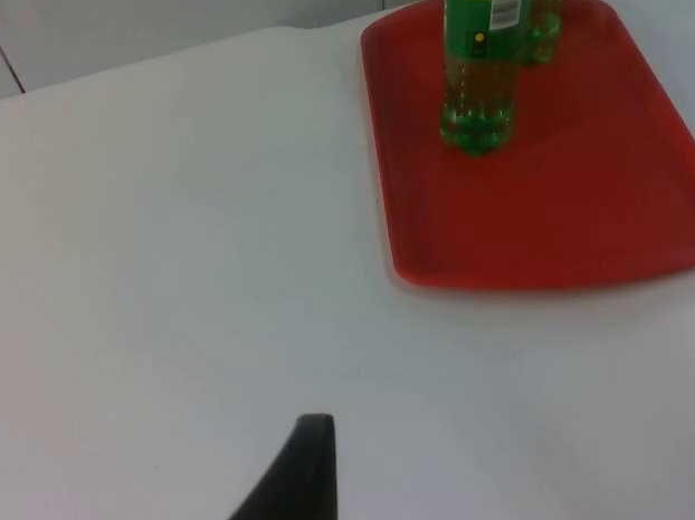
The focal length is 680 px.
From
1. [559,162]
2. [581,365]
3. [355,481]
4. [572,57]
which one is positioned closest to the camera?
[355,481]

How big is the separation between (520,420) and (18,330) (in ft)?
1.164

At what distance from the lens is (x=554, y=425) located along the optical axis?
42.0 centimetres

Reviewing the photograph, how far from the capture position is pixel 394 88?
651 mm

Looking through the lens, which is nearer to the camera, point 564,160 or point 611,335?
point 611,335

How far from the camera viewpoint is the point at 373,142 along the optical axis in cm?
60.6

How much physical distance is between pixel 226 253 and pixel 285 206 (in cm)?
6.5

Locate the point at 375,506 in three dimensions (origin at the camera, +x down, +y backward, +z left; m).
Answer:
(0.142, -0.395, -0.016)

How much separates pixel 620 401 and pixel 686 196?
197 mm

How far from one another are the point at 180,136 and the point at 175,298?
0.190 m

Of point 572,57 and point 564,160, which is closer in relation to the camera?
point 564,160

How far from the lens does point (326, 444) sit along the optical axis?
0.103 meters

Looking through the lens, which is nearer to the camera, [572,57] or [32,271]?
[32,271]

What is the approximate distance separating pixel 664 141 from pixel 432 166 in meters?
0.194

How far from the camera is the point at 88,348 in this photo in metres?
0.483

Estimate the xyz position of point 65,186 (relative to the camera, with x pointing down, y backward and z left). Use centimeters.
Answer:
(-6.3, -59.8, 24.3)

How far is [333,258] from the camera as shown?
1.711ft

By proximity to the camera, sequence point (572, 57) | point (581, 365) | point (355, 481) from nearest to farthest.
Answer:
point (355, 481) < point (581, 365) < point (572, 57)

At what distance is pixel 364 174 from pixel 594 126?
205 millimetres

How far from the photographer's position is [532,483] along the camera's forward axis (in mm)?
398

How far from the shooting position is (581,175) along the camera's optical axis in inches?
21.99

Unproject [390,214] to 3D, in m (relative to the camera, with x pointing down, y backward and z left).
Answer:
(-0.035, -0.528, -0.033)

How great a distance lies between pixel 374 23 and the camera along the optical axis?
693mm
